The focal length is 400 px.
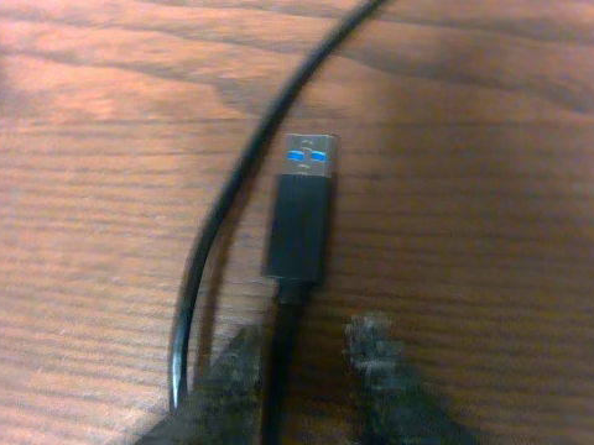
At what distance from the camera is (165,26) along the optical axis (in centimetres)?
13.2

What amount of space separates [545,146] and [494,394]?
0.063 metres

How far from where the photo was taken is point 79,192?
0.121 metres

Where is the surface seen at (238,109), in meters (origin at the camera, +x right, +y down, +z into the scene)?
(-0.017, -0.034, 0.120)

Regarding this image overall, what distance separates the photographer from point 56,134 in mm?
128

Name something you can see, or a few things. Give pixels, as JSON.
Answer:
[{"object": "cable plug", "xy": [301, 211]}]

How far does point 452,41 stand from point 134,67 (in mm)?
99

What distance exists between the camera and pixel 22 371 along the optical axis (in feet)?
0.363

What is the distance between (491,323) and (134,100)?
120 millimetres

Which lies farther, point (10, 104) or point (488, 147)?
point (10, 104)

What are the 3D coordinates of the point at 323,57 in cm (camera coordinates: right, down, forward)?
(0.8, -4.9, 11.9)

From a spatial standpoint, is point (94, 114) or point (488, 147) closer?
point (488, 147)

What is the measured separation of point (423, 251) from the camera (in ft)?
0.333

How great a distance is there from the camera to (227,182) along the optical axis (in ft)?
0.375

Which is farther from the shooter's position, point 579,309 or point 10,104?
point 10,104

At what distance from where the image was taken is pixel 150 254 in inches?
4.45

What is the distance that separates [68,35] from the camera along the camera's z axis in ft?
0.451

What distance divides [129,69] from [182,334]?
0.086 metres
